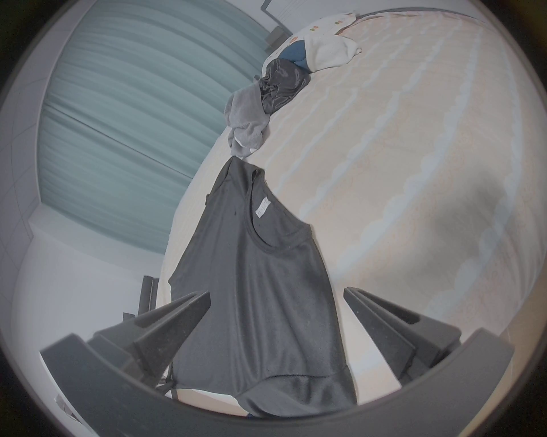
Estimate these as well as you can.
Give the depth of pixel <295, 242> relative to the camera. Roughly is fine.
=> 17 cm
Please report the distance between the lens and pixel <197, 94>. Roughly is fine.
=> 97 cm
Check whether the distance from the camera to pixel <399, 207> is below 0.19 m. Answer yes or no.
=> yes
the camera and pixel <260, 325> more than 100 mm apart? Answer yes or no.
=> yes
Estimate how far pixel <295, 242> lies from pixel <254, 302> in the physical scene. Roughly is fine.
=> 10 cm
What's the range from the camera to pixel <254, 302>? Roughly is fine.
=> 18 cm
